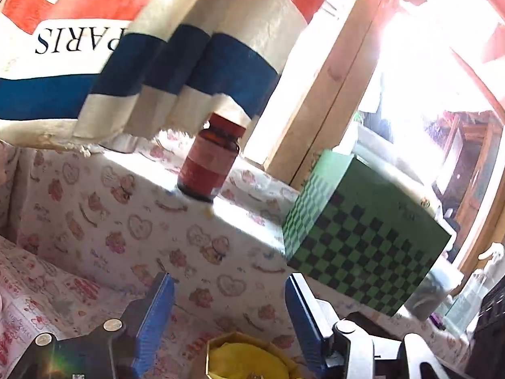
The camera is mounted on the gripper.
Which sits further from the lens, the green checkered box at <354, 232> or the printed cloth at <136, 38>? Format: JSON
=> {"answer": "green checkered box"}
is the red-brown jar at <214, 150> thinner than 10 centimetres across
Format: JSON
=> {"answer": true}
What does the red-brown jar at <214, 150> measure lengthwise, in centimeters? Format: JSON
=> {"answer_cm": 10.0}
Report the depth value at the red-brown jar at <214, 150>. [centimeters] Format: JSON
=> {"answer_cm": 27.8}
